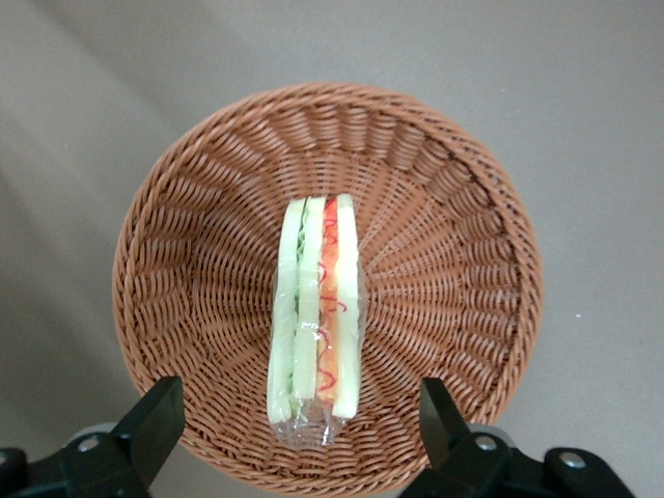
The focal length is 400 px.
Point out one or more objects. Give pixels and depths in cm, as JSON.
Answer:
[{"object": "basket", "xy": [177, 239], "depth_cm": 29.6}, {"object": "sandwich", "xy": [316, 322], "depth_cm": 22.8}]

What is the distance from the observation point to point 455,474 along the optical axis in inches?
3.52

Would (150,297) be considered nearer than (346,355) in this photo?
No

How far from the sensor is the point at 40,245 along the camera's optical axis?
319mm

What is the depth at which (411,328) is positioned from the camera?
1.038 feet

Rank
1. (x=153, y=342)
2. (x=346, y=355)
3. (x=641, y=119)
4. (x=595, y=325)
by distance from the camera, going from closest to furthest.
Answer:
(x=346, y=355) < (x=153, y=342) < (x=641, y=119) < (x=595, y=325)

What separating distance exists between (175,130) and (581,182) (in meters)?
0.320

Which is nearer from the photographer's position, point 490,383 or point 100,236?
point 490,383

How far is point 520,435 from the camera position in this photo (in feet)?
1.154

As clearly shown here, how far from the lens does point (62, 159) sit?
30.9 cm

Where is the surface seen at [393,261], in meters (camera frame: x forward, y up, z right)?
(0.306, -0.006, 0.045)

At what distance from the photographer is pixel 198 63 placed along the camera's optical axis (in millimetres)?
299

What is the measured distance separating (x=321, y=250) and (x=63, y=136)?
224mm

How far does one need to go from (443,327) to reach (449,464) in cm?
23.2

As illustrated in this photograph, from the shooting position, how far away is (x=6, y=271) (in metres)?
0.322

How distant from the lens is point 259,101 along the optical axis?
0.827 ft

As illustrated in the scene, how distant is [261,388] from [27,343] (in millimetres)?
199

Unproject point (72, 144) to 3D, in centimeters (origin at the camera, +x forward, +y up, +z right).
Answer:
(30.7, 8.4, -20.2)
